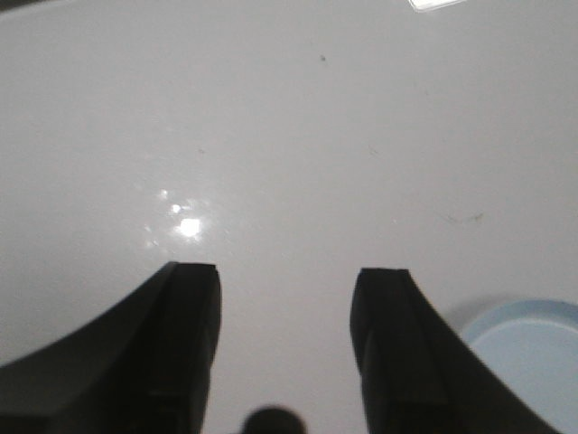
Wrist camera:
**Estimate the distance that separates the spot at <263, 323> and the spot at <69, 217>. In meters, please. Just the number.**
0.197

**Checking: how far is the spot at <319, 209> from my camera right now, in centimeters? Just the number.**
39.4

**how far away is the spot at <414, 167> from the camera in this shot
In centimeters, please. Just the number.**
41.0

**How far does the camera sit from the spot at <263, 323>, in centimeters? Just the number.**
35.3

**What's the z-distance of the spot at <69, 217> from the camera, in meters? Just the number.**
0.395

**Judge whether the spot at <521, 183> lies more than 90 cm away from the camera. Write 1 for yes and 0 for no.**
0

